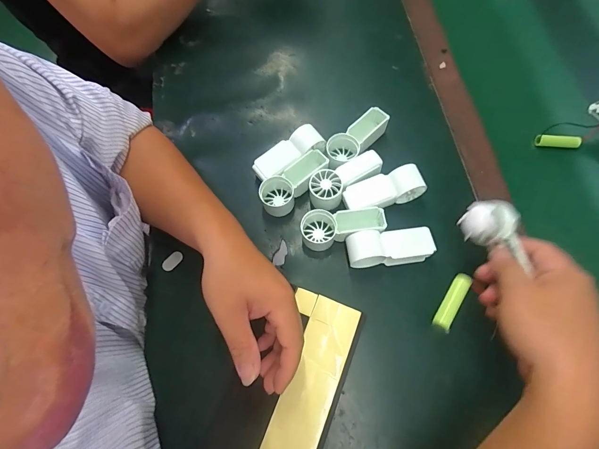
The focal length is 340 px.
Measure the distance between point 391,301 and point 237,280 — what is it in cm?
19.1

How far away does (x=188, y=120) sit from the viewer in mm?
477

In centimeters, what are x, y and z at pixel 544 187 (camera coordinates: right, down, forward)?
(33.3, -5.0, 45.9)

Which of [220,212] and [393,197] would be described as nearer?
[220,212]

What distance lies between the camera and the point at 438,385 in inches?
14.17

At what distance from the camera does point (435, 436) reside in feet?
1.12

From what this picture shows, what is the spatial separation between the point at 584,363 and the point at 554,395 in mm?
30

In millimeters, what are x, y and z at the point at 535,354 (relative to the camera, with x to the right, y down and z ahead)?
(166, 92, 239)

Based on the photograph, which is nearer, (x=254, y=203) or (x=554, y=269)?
(x=554, y=269)

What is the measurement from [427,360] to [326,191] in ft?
0.71

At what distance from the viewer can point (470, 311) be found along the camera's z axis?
361 mm

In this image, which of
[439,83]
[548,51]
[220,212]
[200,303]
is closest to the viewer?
[220,212]

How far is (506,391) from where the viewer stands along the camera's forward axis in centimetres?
33.7

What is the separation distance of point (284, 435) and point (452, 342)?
0.650ft

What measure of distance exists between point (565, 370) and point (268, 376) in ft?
0.75

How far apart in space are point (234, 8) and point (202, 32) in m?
0.07

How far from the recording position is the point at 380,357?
38.3 centimetres

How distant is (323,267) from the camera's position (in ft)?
1.31

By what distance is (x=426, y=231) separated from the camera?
375 mm

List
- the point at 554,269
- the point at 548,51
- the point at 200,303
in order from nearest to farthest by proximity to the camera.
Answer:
the point at 554,269 → the point at 200,303 → the point at 548,51

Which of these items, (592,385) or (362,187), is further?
(362,187)

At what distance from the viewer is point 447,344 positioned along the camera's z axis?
36.8 cm

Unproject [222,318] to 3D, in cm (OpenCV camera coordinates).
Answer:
(-6.5, 7.9, 28.7)
